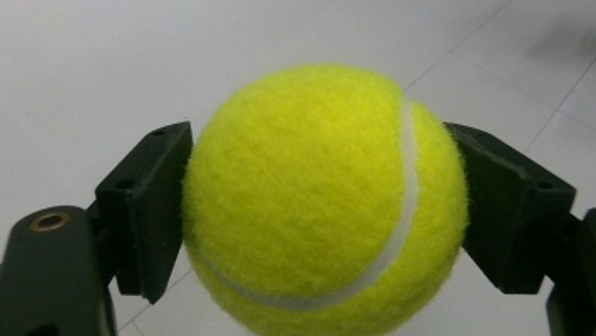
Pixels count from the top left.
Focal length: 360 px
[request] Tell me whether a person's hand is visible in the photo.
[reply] No, there isn't one.
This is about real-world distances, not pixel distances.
[request] what is distance between the spot at pixel <355, 264> and the spot at pixel <91, 142>
[reply] 20.3cm
[request] Estimate the extra distance from the camera to the spot at pixel <91, 142> compared with the spot at pixel <288, 179>.
[reply] 14.4cm
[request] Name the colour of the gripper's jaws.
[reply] The gripper's jaws are black.
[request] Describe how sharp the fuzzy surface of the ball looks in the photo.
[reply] The ball's fuzzy surface is fairly clear, though the image is slightly soft and grainy.
[request] Distance between the ball seen at <325, 204> and the spot at pixel <305, 82> please
[reply] 2.8cm
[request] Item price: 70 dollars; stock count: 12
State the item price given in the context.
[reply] The item price is 70 dollars.
[request] If you measured straight from the spot at pixel <310, 9> to the spot at pixel <288, 179> with a ruler, what would you get?
[reply] 29.6cm
